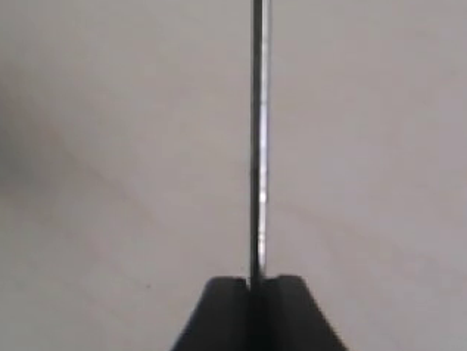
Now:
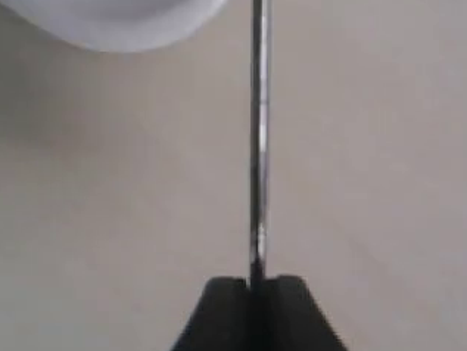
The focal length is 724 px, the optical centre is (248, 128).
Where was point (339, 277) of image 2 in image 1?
[125, 235]
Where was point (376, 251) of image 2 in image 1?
[159, 203]
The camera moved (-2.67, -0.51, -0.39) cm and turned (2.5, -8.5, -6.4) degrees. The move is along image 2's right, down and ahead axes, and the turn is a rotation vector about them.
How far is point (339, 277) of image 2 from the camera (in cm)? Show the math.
Same point in image 1: (125, 235)
Lens distortion: small
Corrected for the turn = (125, 235) rotated by (-2.5, 8.5, 6.4) degrees = (220, 257)
Disparity in x = 220 − 339 = -119 px
Pixels from centre = 220 − 248 = -28 px
Depth = (focal length × move right − pixels from centre × move ahead) ÷ disparity = (724 × (-2.67) − (-28) × (-0.39)) ÷ (-119) = (-1933.08 − 10.92) ÷ (-119) = -1944 ÷ (-119) = 16.3 cm
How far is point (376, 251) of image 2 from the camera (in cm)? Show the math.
Same point in image 1: (159, 203)
Lens distortion: small
Corrected for the turn = (159, 203) rotated by (-2.5, 8.5, 6.4) degrees = (257, 230)
Disparity in x = 257 − 376 = -119 px
Pixels from centre = 257 − 248 = 9 px
Depth = (focal length × move right − pixels from centre × move ahead) ÷ disparity = (724 × (-2.67) − 9 × (-0.39)) ÷ (-119) = (-1933.08 − (-3.51)) ÷ (-119) = -1929.57 ÷ (-119) = 16.2 cm
